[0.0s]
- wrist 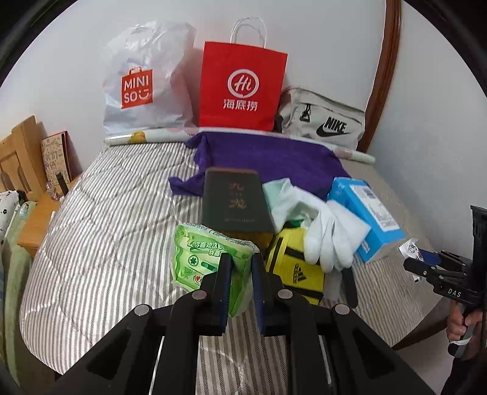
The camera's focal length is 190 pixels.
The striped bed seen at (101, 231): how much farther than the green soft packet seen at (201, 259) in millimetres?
The striped bed seen at (101, 231) is farther by 100mm.
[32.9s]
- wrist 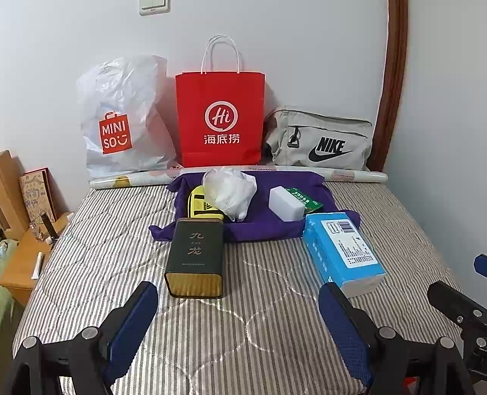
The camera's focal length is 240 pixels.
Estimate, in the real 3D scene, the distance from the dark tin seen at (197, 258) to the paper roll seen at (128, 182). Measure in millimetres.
My estimate is 363mm.
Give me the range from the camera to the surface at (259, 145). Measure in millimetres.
The surface at (259, 145) sits about 655mm away.
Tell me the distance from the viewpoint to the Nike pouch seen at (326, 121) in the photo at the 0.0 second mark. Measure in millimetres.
The Nike pouch seen at (326, 121) in the photo at the 0.0 second mark sits about 495mm away.
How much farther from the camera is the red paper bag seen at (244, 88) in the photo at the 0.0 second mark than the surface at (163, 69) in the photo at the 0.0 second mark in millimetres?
Close to 115mm.
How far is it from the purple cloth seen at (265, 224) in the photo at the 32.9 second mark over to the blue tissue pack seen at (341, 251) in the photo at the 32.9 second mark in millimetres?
Best guess: 146mm.
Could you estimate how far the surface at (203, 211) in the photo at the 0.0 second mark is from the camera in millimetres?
The camera is 200mm from the surface at (203, 211) in the photo at the 0.0 second mark.
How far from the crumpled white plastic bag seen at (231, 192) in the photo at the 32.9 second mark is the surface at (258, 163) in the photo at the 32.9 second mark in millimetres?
Looks like 255mm.
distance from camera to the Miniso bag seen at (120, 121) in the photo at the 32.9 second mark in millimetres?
Depth: 493mm.
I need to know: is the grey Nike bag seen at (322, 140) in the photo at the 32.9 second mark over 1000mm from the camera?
Nope.
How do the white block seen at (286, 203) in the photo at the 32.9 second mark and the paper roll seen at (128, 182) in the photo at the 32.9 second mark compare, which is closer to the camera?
Should be the white block.
